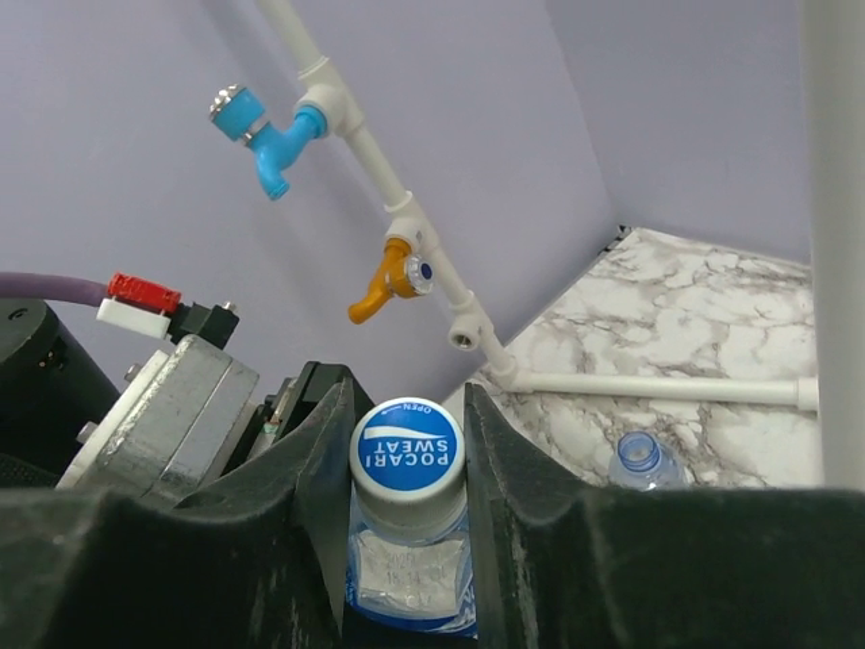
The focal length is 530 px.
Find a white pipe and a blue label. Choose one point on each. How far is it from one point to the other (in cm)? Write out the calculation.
White pipe: at (833, 23), depth ≈ 15.4 cm
Blue label: at (407, 445), depth ≈ 12.7 cm
Offset in the image plane ≈ 17.1 cm
Depth offset = 15.4 - 12.7 = 2.7 cm
Total distance = √(offset in the image plane² + depth offset²) = √(17.1² + 2.7²) = 17.3 cm
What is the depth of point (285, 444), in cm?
10.0
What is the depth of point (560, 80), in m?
0.753
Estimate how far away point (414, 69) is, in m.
0.636
